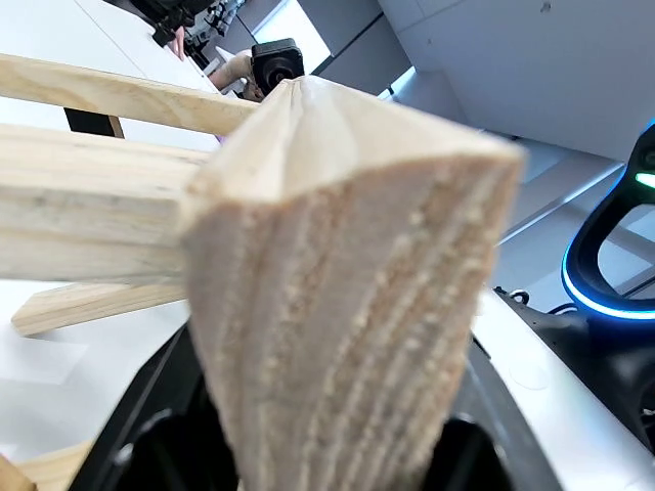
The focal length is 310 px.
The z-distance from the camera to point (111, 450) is 3.2 inches.
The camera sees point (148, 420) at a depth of 3.2 inches.
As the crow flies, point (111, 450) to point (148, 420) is 0.5 inches.
